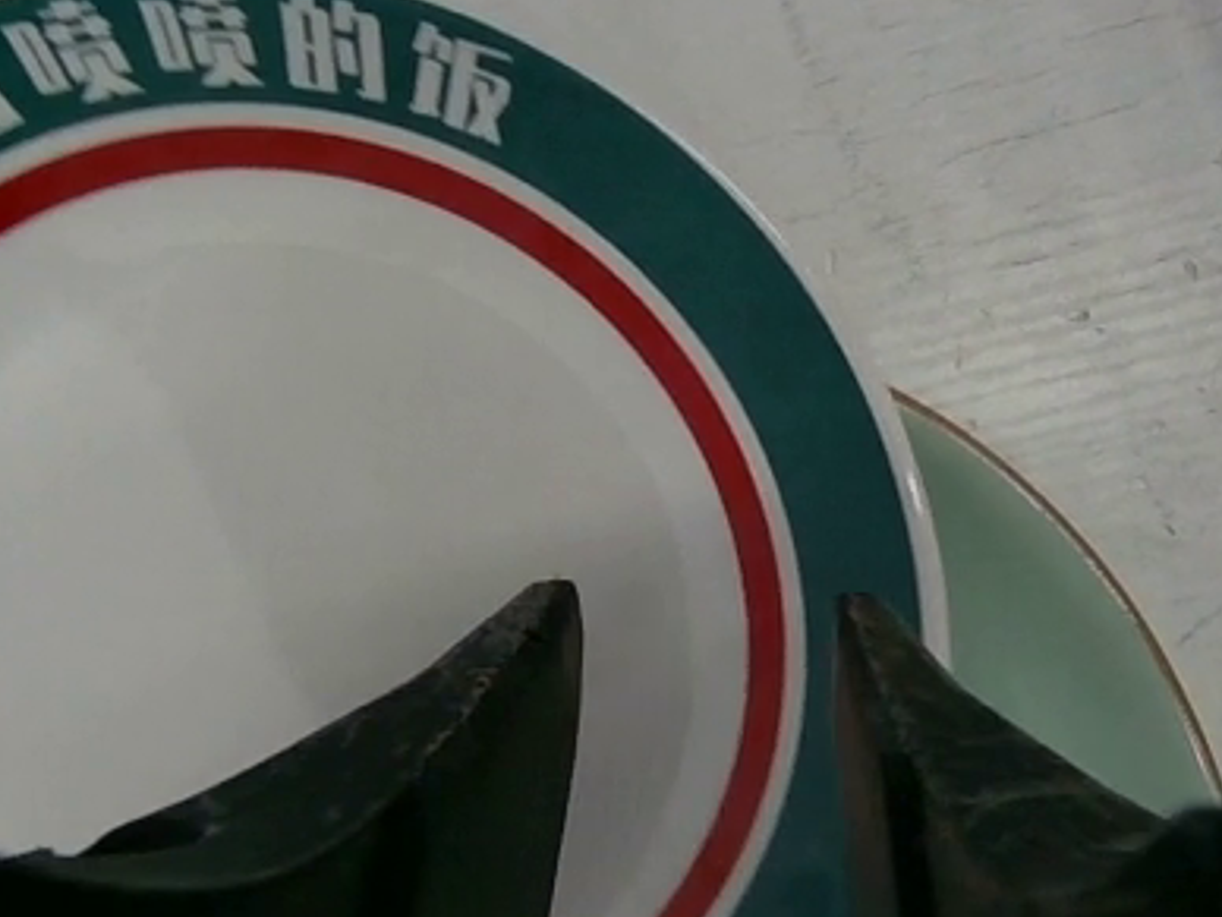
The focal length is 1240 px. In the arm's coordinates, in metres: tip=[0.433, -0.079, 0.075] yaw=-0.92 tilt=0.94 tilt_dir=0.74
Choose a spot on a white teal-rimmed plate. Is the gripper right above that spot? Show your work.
White teal-rimmed plate: at (234, 332)
Where the gripper would land: (726, 607)
Gap right in the picture ≈ -0.068 m
Gap up in the picture ≈ 0.038 m
Picture right, in the arm's axes = (cos(yaw), sin(yaw)) = (cos(-0.92), sin(-0.92)) = (0.606, -0.796)
Picture up, in the arm's axes = (-sin(yaw), cos(yaw)) = (0.796, 0.606)
Move = gap right × picture right + gap up × picture up = -0.068 × (0.606, -0.796) + 0.038 × (0.796, 0.606) = (-0.011, 0.077) m
New position = tip + move = (0.433, -0.079) + (-0.011, 0.077) = (0.422, -0.002) m
Distance to move = √((-0.011)² + 0.077²) = 0.078 m
Lined up (within 0.02 m)? 0.078 ≥ 0.02, so no
